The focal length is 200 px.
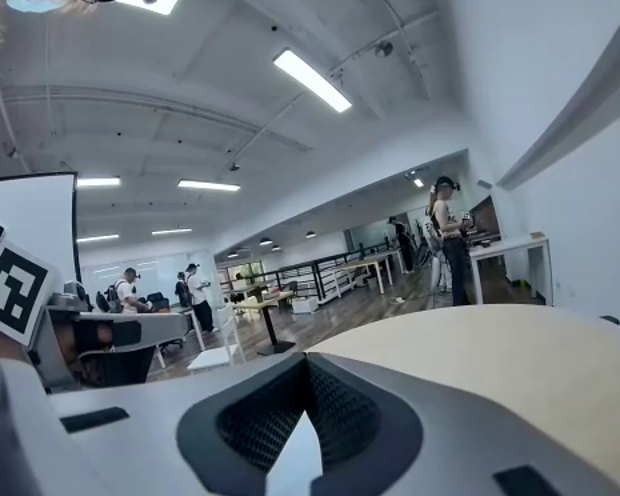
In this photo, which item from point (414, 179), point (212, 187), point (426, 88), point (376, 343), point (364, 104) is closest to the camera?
point (376, 343)

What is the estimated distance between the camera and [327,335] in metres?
2.622

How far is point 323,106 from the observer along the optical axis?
2.823 meters

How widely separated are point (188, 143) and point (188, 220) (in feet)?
10.726

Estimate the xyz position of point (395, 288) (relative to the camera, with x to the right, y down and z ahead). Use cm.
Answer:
(182.3, 85.8, 404.6)

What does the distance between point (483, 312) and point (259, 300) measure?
7.065 feet

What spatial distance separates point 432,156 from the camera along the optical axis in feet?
8.914

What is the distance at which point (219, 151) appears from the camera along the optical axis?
11.980 feet

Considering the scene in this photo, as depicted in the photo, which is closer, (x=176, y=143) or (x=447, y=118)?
(x=447, y=118)

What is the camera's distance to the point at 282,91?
7.940ft

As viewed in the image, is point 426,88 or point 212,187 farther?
point 212,187

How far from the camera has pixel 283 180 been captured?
4.632m

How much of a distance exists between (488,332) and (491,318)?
99 mm

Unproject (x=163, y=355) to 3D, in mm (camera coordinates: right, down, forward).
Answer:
(-2630, 1903, 2836)

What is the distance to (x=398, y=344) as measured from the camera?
1.958 ft

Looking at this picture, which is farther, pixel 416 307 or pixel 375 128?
pixel 375 128

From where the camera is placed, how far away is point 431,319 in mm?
689

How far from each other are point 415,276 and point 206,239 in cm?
607.2

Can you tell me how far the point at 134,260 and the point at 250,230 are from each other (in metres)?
3.679

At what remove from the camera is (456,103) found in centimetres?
232.0

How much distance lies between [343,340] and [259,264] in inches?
200.19

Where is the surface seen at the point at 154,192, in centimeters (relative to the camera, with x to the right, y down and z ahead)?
(-399.3, -146.1, 432.1)

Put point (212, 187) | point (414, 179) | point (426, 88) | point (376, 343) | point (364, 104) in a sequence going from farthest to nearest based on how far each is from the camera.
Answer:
point (414, 179), point (212, 187), point (364, 104), point (426, 88), point (376, 343)
